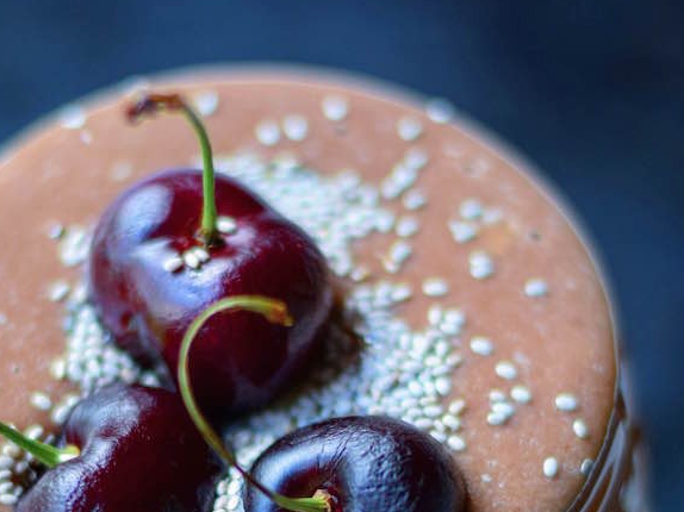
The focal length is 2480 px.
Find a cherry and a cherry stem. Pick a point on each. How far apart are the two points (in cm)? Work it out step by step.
Cherry: pixel (205, 268), depth ≈ 25.2 cm
Cherry stem: pixel (210, 434), depth ≈ 23.9 cm
Gap in the image plane ≈ 1.7 cm
Depth gap = 25.2 - 23.9 = 1.3 cm
Total distance = √(gap in the image plane² + depth gap²) = √(1.7² + 1.3²) = 2.1 cm
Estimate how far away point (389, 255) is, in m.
0.27
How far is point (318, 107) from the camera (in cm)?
28.7
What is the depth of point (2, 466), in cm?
25.7
